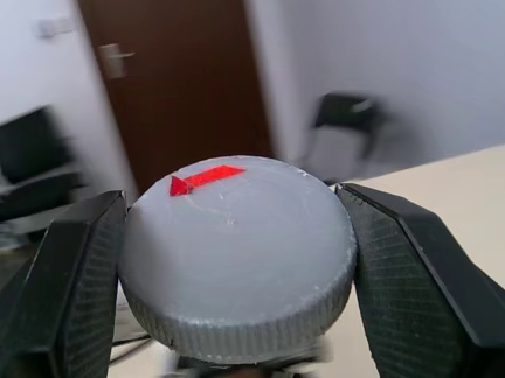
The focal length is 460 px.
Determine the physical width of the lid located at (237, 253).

I'd put it at 4.5 cm.

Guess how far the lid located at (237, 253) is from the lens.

Its depth is about 8.8 cm.

